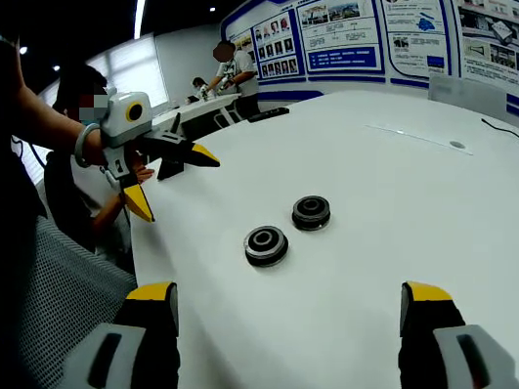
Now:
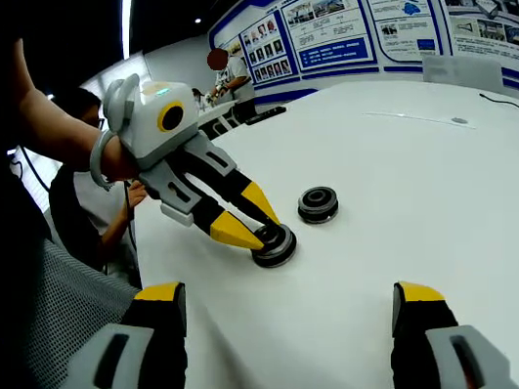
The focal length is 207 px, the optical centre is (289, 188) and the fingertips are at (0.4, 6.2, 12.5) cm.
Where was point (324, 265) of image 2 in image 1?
[313, 270]
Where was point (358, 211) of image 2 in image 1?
[348, 222]
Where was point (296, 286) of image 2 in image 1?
[288, 289]
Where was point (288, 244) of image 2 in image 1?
[280, 247]
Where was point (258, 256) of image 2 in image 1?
[250, 255]
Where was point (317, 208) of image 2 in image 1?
[310, 217]
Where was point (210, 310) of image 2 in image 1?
[201, 307]
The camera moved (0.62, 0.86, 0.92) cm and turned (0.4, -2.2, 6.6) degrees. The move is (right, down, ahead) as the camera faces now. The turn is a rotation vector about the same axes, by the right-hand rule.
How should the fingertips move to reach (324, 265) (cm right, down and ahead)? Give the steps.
In image 1: (313, 270)
Lens distortion: small
Without the rotation = (313, 270) rotated by (-0.4, 2.2, -6.6) degrees = (331, 268)
Parallax in x = 331 - 324 = 7 px, too small to triangulate
Estimated depth ≈ 16.7 cm
Right of the camera ≈ 3.1 cm
Down from the camera ≈ 6.6 cm
From the fingertips = (right, down, depth) - fingertips = (3.1, 6.6, 16.7) - (0.4, 6.2, 12.5) = (2.7, 0.4, 4.2) cm
Between the fingers? no
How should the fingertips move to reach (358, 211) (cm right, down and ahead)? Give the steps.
In image 1: (348, 222)
Lens distortion: small
Without the rotation = (348, 222) rotated by (-0.4, 2.2, -6.6) degrees = (360, 216)
Parallax in y = 216 - 211 = 5 px, too small to triangulate
Estimated depth ≈ 21.0 cm
Right of the camera ≈ 7.3 cm
Down from the camera ≈ 2.5 cm
From the fingertips = (right, down, depth) - fingertips = (7.3, 2.5, 21.0) - (0.4, 6.2, 12.5) = (6.9, -3.7, 8.5) cm
Between the fingers? no
